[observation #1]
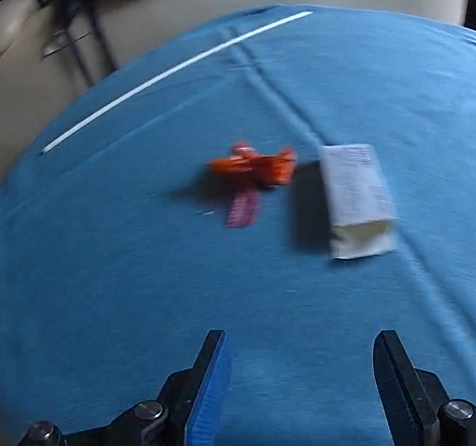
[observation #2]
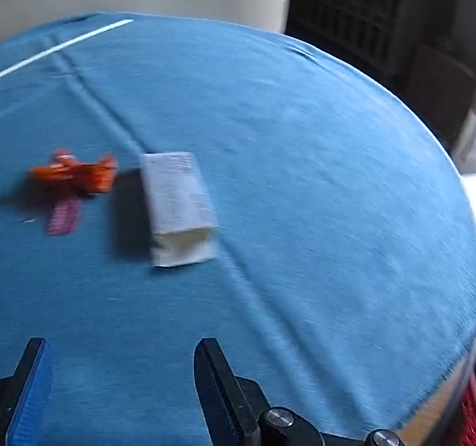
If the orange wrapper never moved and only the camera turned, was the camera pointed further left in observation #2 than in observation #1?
no
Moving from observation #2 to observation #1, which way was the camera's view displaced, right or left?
left
